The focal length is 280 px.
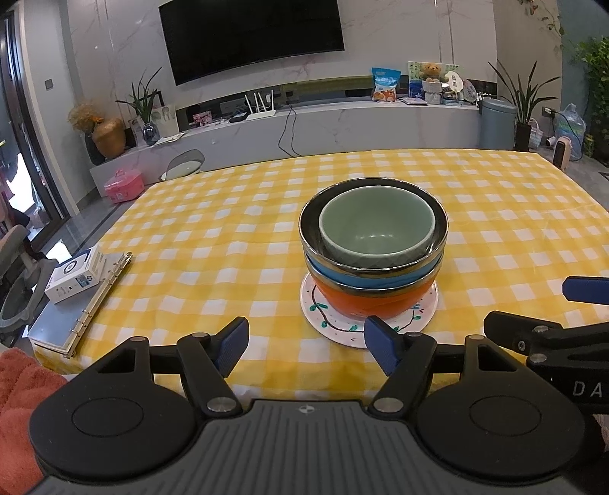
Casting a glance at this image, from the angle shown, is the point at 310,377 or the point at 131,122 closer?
the point at 310,377

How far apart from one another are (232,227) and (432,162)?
425 millimetres

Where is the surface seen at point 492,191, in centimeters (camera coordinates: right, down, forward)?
(33.9, -11.4, 42.7)

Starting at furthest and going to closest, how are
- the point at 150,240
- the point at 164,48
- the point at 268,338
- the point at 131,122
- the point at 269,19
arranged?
the point at 131,122 > the point at 164,48 > the point at 269,19 > the point at 150,240 > the point at 268,338

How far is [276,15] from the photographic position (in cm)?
126.0

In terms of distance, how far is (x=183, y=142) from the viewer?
1.683 meters

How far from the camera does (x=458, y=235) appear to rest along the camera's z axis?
351 millimetres

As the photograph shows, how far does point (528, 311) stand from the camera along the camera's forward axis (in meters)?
0.234

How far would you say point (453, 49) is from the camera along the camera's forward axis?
4.402 ft

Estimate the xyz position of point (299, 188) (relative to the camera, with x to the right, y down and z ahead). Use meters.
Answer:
(-0.011, -0.123, 0.522)

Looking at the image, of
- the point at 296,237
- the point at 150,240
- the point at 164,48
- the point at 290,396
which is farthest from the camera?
the point at 164,48

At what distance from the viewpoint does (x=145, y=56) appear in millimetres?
1450

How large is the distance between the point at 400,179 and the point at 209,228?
35.2 centimetres

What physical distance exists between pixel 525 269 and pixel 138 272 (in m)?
0.549

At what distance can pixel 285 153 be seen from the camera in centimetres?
171.8

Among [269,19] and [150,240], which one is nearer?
[150,240]

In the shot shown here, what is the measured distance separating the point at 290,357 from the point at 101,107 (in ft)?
8.428

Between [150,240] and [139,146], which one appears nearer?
[150,240]

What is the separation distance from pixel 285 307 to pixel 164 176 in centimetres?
140.9

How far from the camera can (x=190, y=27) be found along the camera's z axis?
129.0 centimetres

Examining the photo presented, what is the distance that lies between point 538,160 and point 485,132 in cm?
109.6

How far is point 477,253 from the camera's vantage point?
0.319 m

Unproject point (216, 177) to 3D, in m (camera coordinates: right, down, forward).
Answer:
(-0.212, -0.185, 0.646)
